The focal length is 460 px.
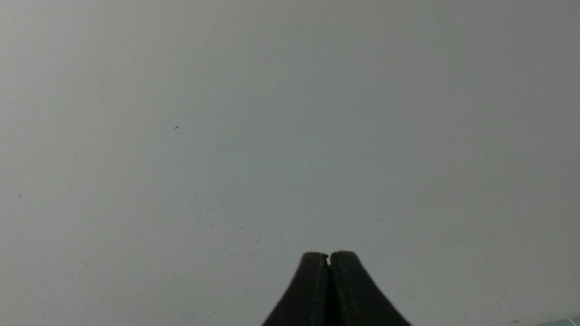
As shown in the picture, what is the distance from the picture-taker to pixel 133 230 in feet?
2.316

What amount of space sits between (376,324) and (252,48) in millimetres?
564

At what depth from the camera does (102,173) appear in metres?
0.687

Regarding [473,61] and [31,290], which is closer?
[473,61]

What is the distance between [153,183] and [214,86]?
0.171 meters

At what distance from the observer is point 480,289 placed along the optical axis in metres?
0.666

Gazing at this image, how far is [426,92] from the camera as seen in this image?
604 mm

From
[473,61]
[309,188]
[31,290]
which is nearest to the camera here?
[473,61]

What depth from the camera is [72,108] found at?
2.172ft

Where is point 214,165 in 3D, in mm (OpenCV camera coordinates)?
(-107, 4, 666)

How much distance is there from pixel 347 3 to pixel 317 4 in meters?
0.039

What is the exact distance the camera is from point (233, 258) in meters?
0.701

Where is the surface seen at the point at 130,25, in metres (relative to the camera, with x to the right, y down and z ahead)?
(-0.207, -0.178, 0.619)

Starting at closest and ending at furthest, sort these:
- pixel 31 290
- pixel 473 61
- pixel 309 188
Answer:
pixel 473 61, pixel 309 188, pixel 31 290

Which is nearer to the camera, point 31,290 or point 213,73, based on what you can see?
point 213,73

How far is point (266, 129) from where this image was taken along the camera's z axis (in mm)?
643

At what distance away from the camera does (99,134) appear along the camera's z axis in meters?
0.670

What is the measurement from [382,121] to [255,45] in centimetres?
19.5

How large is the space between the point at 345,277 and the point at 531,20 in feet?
1.909

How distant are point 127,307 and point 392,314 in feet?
2.421

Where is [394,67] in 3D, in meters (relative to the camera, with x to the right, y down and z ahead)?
(0.137, -0.124, 0.600)

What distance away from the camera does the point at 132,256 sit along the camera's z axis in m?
0.718
